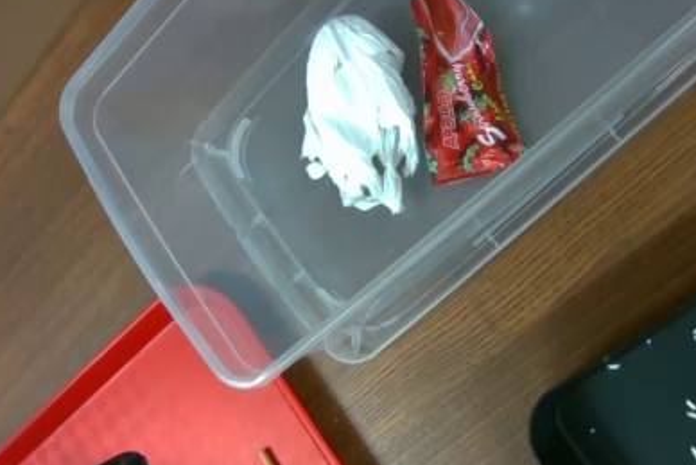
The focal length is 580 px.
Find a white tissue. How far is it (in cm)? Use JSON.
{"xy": [359, 101], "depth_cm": 31.6}
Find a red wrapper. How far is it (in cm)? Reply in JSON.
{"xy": [476, 146], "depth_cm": 30.1}
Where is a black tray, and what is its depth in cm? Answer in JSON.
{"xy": [614, 431], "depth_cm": 30.6}
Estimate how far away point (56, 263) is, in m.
0.424
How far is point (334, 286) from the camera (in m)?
0.353
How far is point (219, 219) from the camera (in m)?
0.360
